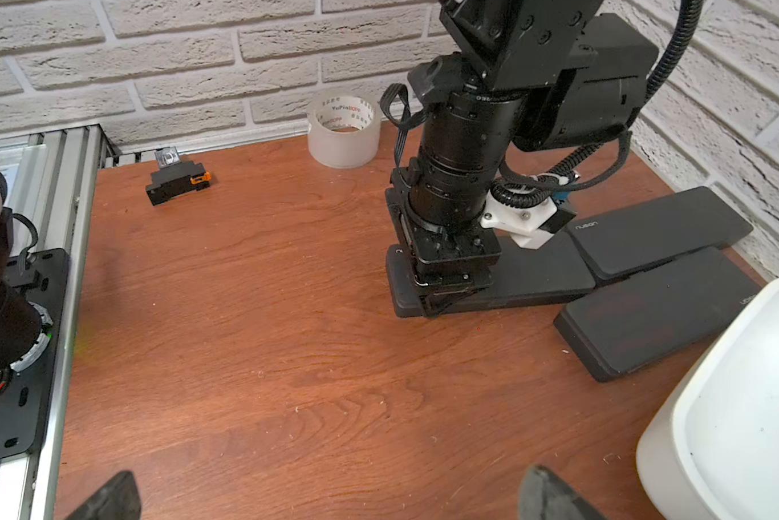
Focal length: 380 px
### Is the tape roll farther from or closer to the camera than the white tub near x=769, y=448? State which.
Farther

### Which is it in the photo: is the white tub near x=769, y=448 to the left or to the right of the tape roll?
Right

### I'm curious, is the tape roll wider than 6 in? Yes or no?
No

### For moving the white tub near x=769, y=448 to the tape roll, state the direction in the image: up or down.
Up

